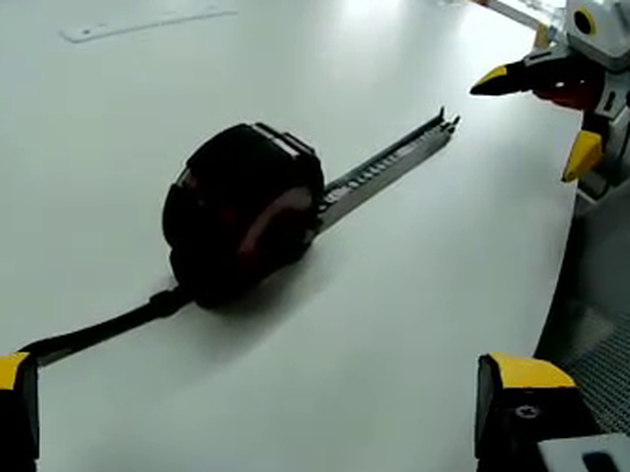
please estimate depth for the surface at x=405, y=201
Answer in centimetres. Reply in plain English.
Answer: 32.0 cm from the camera.
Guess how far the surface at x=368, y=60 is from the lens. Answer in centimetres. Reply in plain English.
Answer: The camera is 54.0 cm from the surface at x=368, y=60.
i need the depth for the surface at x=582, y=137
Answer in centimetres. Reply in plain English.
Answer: The surface at x=582, y=137 sits about 27.9 cm away.
